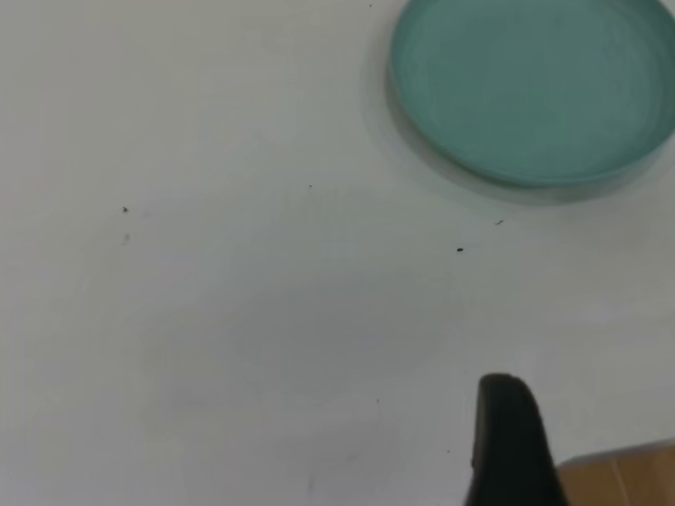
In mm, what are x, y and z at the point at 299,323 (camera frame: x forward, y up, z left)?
(451, -42, 22)

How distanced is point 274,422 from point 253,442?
15 mm

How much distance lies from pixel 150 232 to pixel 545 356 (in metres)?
0.250

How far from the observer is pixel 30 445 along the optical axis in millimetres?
427

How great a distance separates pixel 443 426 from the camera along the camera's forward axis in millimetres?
420

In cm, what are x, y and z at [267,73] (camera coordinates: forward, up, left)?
(53.4, 12.4, 4.8)

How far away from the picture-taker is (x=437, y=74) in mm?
525

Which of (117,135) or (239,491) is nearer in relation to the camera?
(239,491)

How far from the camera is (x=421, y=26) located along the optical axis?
0.534m

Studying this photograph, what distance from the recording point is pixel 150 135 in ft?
1.688

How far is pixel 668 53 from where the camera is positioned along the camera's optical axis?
51.5 cm

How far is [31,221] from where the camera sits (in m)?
0.489

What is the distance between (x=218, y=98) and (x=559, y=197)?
0.236m

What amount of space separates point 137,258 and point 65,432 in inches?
4.27

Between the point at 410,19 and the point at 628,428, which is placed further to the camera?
the point at 410,19

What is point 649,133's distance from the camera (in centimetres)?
48.9
